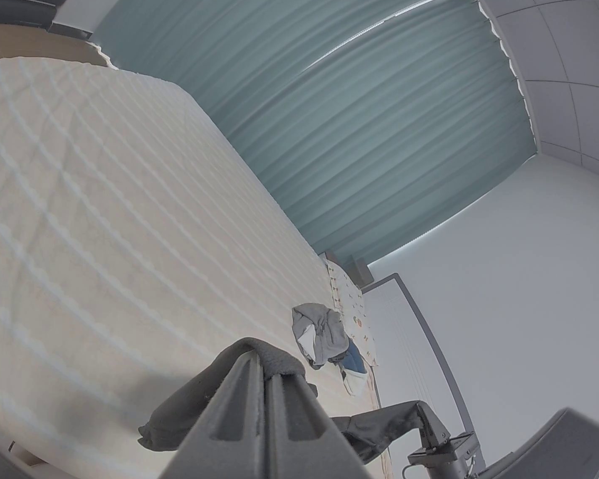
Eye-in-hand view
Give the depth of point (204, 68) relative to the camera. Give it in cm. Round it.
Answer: 125 centimetres, roughly.
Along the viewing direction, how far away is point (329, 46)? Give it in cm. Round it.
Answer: Around 124 centimetres.
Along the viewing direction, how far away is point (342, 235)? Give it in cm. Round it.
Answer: Point (342, 235) sits about 195 centimetres away.
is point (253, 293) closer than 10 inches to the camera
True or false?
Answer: false
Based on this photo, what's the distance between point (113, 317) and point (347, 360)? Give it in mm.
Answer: About 883 millimetres.
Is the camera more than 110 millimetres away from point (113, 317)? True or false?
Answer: true
